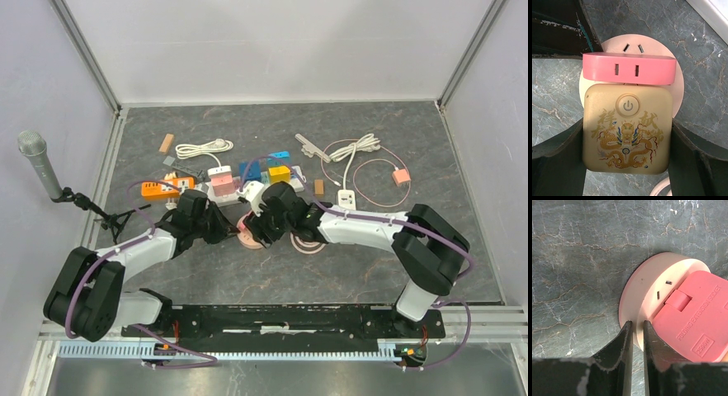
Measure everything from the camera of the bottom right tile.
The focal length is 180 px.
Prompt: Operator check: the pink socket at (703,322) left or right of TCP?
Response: Going by the photo, right.

